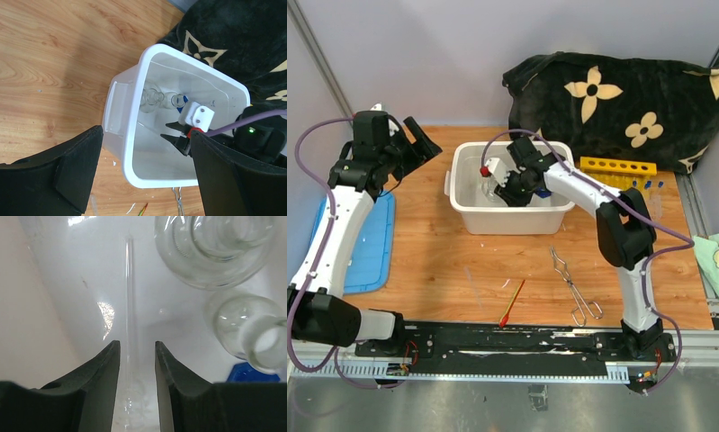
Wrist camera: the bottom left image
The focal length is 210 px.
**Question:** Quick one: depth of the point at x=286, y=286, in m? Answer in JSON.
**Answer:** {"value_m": 0.184}

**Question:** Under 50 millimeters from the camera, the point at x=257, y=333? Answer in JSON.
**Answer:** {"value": false}

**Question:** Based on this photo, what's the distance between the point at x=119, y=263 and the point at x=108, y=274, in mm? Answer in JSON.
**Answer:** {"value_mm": 14}

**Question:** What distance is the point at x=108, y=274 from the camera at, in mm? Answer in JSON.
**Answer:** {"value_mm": 185}

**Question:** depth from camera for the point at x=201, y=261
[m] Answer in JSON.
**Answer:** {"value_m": 0.122}

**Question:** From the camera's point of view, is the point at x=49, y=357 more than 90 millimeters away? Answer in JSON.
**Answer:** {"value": true}

